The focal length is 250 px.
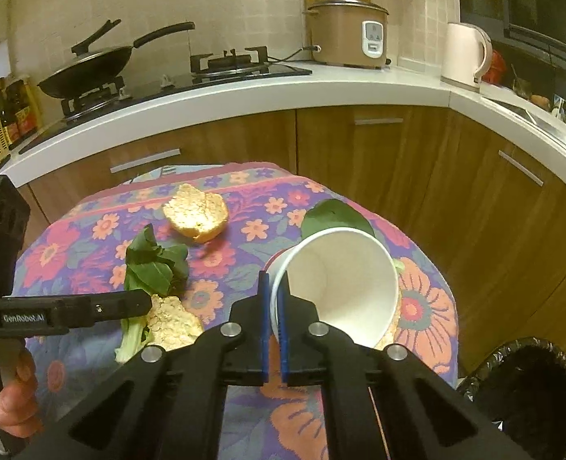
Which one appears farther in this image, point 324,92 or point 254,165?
point 324,92

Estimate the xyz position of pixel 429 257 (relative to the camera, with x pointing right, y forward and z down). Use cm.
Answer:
(50.9, 77.1, 9.8)

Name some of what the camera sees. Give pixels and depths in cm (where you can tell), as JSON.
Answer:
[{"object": "black-lined bin", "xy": [528, 395]}, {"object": "flowered tablecloth", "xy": [69, 248], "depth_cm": 26.2}, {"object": "paper cup", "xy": [339, 281], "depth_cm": 15.4}]

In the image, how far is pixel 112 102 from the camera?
0.434m

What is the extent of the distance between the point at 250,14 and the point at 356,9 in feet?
1.351

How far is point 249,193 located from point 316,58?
0.664 metres

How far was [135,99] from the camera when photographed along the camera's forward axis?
0.387 metres

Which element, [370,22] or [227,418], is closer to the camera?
[227,418]

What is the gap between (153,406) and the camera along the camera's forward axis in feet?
0.162

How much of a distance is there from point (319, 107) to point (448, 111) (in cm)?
39.9

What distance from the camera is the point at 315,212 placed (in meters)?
0.257

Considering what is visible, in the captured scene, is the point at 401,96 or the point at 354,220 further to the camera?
the point at 401,96

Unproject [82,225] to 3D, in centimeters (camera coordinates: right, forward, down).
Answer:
(-30.8, 29.8, -0.4)

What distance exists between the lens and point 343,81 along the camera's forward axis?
41.6cm

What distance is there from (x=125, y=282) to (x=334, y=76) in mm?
523

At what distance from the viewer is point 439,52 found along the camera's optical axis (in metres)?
0.743

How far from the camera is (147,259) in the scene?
0.158 metres

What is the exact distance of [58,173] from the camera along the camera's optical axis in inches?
13.32
